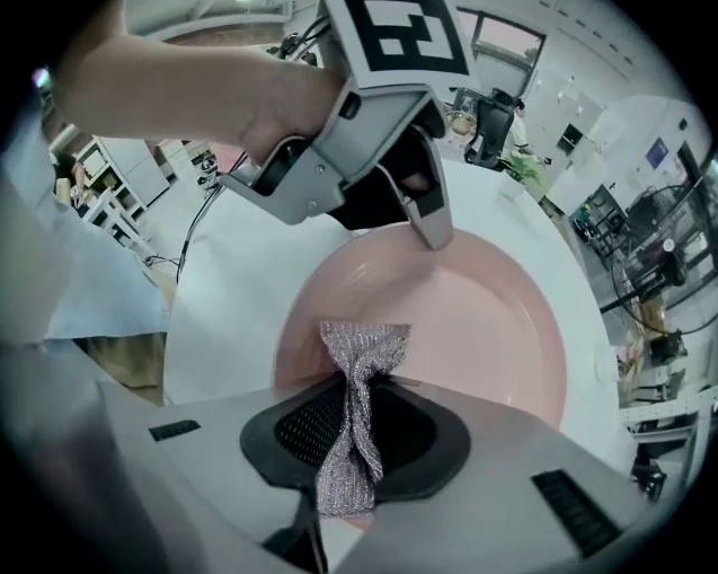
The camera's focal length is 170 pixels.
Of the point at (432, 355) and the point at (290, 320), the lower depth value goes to the point at (290, 320).
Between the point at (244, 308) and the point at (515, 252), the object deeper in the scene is the point at (515, 252).
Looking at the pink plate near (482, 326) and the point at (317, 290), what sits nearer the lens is the point at (317, 290).
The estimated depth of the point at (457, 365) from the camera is 0.124 m.
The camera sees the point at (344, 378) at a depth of 0.098 m.
